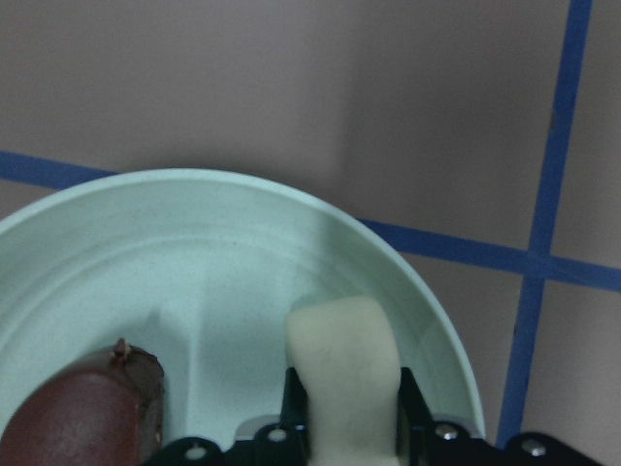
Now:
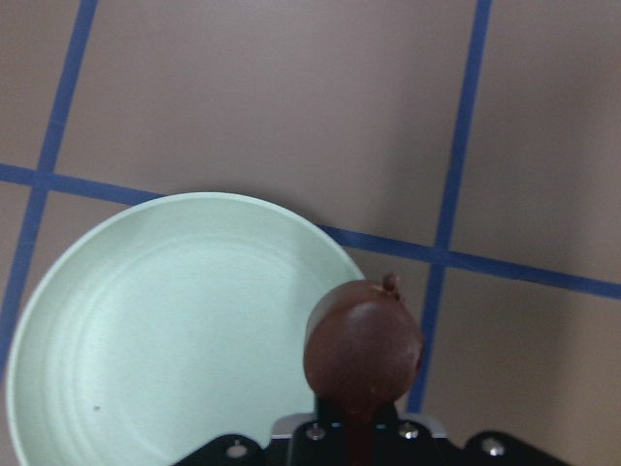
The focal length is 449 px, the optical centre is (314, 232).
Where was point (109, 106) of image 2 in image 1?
[21, 26]
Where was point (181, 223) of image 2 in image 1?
[144, 219]
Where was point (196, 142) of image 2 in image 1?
[166, 86]
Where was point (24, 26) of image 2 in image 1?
out of view
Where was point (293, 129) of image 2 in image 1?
[319, 68]
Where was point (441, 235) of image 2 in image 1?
[539, 232]
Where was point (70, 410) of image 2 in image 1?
out of view
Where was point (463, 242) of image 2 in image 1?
[569, 242]
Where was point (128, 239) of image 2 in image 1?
[55, 246]
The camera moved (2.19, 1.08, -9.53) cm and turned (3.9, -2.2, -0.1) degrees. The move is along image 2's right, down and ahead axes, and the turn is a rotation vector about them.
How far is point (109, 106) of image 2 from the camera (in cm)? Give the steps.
Match in image 1: (21, 26)
Lens distortion: small
Without the rotation = (21, 26) rotated by (-3.9, 2.2, 0.1) degrees = (53, 66)
Parallax in x = 53 - 109 = -56 px
Pixels from centre = 53 - 314 = -261 px
Depth = (focal length * move right - pixels from centre * move ahead) / parallax = (449 * 2.19 - (-261) * (-9.53)) / (-56) = (983.31 - 2487.33) / (-56) = -1504.02 / (-56) = 26.9 cm
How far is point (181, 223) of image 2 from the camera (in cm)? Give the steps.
Match in image 1: (144, 219)
Lens distortion: small
Without the rotation = (144, 219) rotated by (-3.9, 2.2, 0.1) degrees = (163, 249)
Parallax in y = 249 - 223 = 26 px
Pixels from centre = 249 - 232 = 17 px
Depth = (focal length * move down - pixels from centre * move ahead) / parallax = (449 * 1.08 - 17 * (-9.53)) / 26 = (484.92 - (-162.01)) / 26 = 646.93 / 26 = 24.9 cm
